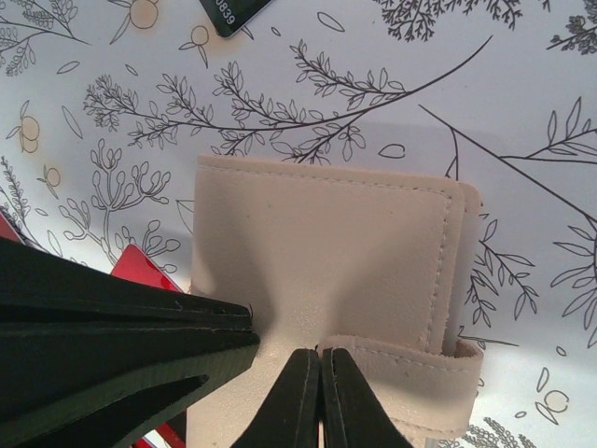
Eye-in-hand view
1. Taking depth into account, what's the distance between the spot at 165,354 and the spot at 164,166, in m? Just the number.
0.071
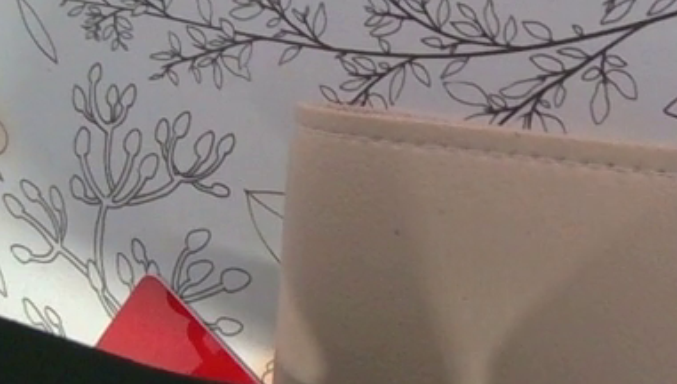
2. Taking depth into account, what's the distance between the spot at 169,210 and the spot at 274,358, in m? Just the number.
0.035
